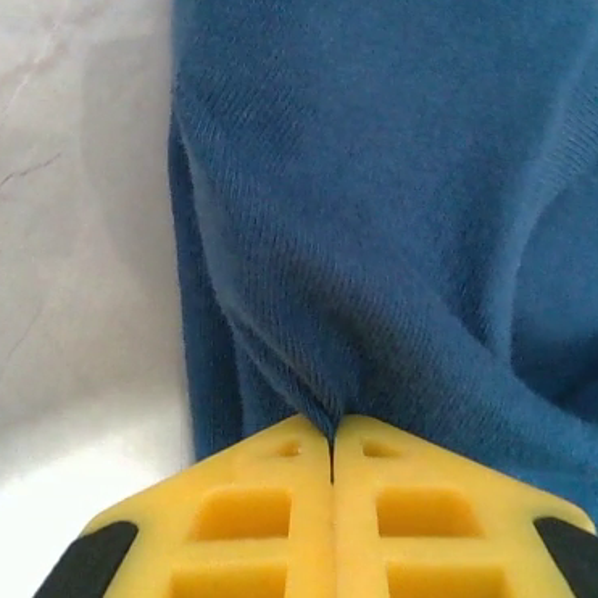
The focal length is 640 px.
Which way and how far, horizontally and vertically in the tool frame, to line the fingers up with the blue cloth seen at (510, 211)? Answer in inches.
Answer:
Move the gripper 1.2 in right and 0.9 in up.
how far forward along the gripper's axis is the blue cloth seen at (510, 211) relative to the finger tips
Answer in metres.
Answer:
Approx. 0.033 m.
